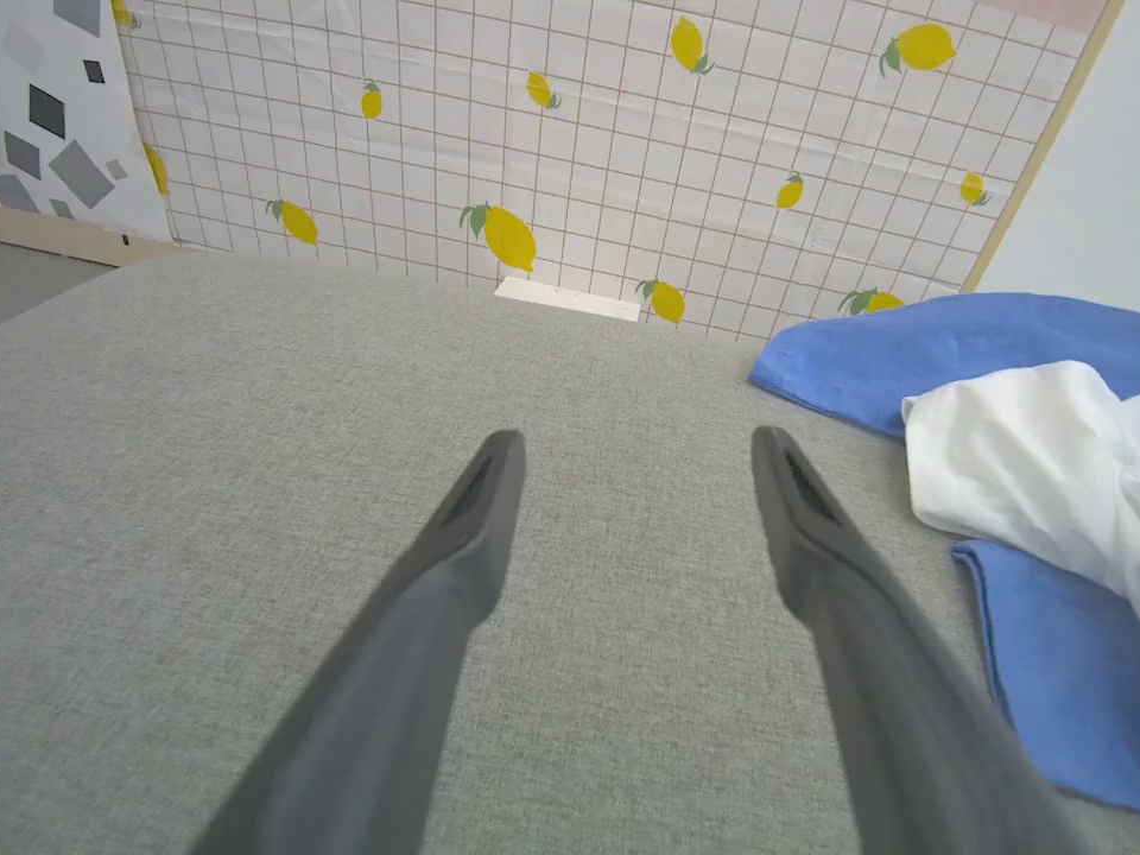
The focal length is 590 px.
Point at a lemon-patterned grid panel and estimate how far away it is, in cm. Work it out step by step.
Location: (595, 154)
Endpoints: (168, 171), (1037, 171)
Apparent size = 1037 − 168 = 869 px
Physical size ≈ 127.8 cm
Distance = focal length × physical size ÷ apparent size = 590 × 127.8 ÷ 869 = 86.8 cm
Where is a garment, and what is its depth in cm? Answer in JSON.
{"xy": [1107, 475], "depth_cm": 24.3}
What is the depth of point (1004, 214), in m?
0.79
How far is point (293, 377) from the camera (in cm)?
28.9
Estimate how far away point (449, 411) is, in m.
0.28
